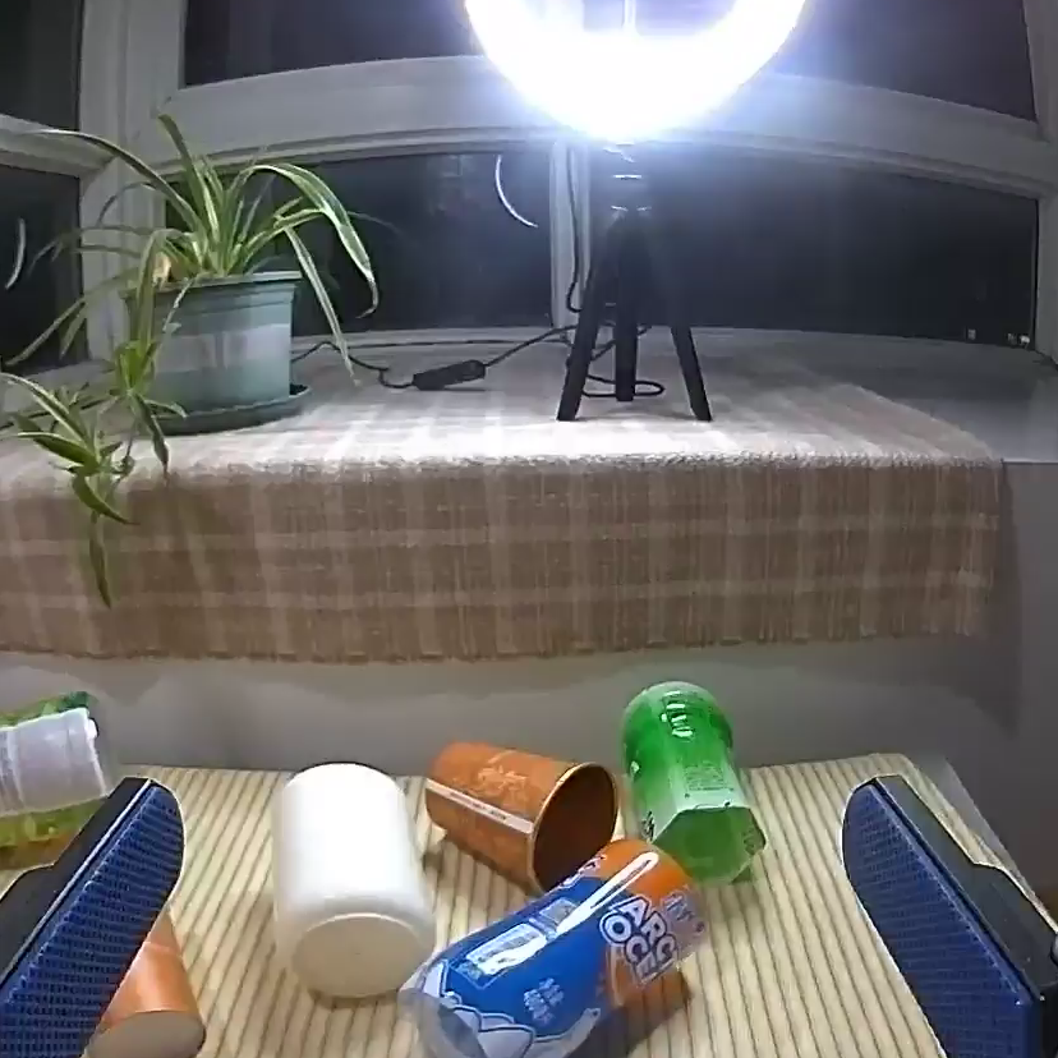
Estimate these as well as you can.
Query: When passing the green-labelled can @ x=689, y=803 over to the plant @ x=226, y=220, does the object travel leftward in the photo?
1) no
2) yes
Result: 2
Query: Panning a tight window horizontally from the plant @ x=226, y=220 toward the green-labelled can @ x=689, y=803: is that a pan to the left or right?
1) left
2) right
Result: 2
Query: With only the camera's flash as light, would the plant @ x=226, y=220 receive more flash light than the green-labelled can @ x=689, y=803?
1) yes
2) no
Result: 2
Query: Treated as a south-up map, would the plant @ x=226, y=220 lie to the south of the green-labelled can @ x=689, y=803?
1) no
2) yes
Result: 2
